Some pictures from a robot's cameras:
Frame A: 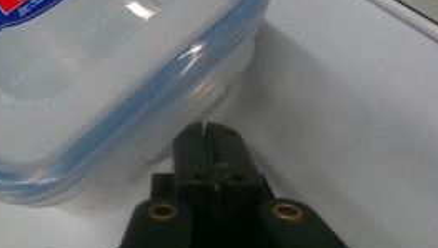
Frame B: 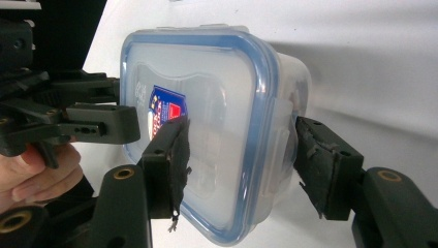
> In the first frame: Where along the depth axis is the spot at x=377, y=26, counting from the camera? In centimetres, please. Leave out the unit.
14.9
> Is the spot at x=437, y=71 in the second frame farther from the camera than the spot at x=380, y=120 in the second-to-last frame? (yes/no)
No
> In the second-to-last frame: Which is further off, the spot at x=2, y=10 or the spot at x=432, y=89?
spot at x=432, y=89
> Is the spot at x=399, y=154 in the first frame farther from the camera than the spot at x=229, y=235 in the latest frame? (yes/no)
Yes
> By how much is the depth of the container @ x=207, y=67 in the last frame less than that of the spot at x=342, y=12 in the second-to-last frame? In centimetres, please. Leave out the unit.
6.6
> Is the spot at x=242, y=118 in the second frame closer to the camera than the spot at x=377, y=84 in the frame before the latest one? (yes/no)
Yes
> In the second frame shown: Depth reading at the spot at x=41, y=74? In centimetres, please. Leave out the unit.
18.3
